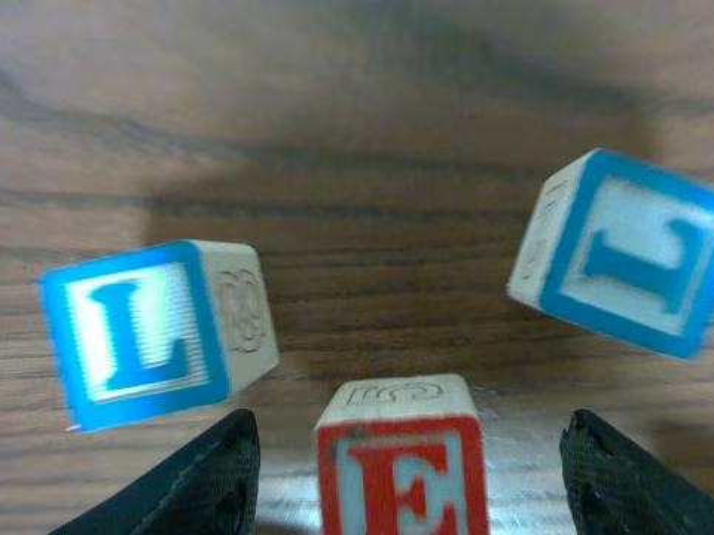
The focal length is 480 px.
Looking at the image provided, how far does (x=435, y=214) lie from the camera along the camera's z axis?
0.113m

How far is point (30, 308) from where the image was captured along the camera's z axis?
12.7cm

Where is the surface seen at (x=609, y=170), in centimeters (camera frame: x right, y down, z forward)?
(4.4, -1.7, 8.0)

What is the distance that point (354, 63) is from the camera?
0.379ft

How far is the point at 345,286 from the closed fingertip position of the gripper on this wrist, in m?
0.038

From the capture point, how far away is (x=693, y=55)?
0.344 feet

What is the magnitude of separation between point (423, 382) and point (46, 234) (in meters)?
0.099

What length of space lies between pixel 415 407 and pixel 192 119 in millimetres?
86

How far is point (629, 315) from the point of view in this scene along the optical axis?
79 mm

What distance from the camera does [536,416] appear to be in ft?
0.363

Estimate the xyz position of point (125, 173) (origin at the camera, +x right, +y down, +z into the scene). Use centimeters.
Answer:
(-5.6, -2.3, 12.3)

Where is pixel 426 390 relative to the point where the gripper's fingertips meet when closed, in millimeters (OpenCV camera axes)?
(6, -8, 7)

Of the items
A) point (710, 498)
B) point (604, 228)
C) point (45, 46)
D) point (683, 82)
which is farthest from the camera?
point (45, 46)

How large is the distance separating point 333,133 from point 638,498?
9.5 centimetres

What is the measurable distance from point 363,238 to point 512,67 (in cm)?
5.4

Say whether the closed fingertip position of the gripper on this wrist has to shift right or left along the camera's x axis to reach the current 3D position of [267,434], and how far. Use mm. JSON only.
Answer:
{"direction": "left", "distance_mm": 30}

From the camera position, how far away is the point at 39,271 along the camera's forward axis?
0.415 ft

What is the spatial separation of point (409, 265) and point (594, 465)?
0.194 ft

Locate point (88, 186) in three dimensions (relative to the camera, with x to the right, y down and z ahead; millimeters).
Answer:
(-65, -20, 125)

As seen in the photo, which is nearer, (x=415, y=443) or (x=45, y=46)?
(x=415, y=443)

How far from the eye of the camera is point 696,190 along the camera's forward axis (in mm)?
77

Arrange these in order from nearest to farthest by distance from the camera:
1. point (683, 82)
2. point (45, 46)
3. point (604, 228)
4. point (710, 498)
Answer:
point (710, 498)
point (604, 228)
point (683, 82)
point (45, 46)

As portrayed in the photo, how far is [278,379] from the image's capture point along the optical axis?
11.9 centimetres

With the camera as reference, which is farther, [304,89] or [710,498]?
[304,89]

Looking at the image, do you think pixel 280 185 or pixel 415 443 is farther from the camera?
pixel 280 185

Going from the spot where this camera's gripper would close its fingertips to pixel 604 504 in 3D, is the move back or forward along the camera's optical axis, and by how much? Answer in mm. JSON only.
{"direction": "back", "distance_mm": 31}
